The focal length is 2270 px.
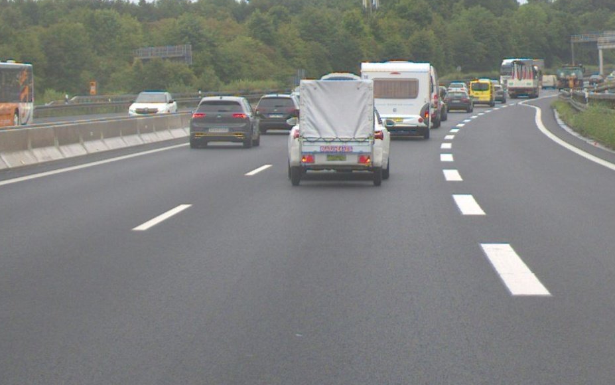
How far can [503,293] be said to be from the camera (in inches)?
703

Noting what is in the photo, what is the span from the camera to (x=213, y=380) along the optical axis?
12.1m

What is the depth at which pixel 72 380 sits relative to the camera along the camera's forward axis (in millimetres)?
12317

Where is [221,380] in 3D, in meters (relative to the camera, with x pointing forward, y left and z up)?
(12.32, 0.46, -1.01)

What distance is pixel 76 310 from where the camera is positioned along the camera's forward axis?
1623 centimetres

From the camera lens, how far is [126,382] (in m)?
12.2

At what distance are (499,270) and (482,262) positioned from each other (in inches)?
32.4

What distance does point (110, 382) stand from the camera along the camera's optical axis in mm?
12257

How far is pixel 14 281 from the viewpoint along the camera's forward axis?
18682 mm

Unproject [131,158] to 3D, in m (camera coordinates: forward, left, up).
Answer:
(52.51, 4.05, 0.77)

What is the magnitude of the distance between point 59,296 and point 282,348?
3.71 metres

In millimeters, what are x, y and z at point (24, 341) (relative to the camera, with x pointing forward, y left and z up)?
(14154, 1752, -914)

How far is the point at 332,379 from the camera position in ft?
40.7

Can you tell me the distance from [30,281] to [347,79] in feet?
62.5

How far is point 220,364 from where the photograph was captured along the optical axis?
1300 centimetres
